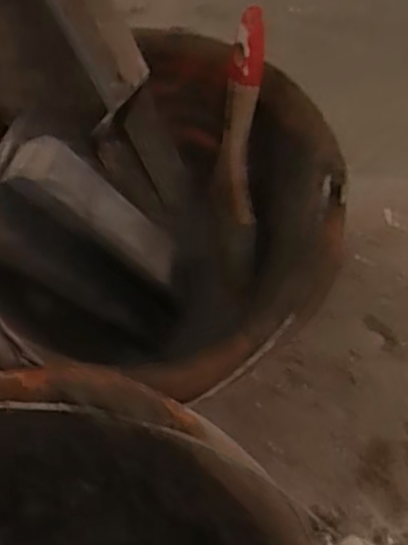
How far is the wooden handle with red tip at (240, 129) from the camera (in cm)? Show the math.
Endpoints: (249, 5), (235, 221)
True span ≈ 14.2 cm
Span in the image = sqrt((249 - 235)^2 + (221 - 5)^2) = 216 px
Focal length ≈ 620 px
Distance from the camera = focal length * true span / span in the image = 620 * 14.2 / 216 = 40.8 cm
